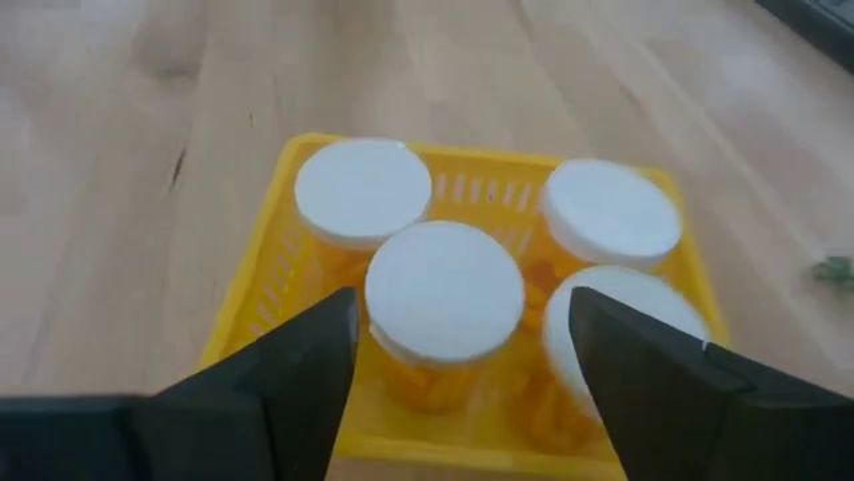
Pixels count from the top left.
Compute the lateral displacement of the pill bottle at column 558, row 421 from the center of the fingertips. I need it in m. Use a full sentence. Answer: To be in line with the pill bottle at column 558, row 421, the fingertips should slide 0.030m right.
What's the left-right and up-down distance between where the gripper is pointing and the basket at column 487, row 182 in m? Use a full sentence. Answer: Getting the TCP in line with the basket at column 487, row 182 takes 0.016m right and 0.013m up.
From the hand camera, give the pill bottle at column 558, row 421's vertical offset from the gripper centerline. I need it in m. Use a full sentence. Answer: The end-effector-frame vertical offset from the gripper line to the pill bottle at column 558, row 421 comes out to 0.044m down.
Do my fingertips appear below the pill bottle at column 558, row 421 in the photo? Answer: No.
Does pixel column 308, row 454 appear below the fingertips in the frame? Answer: Yes.
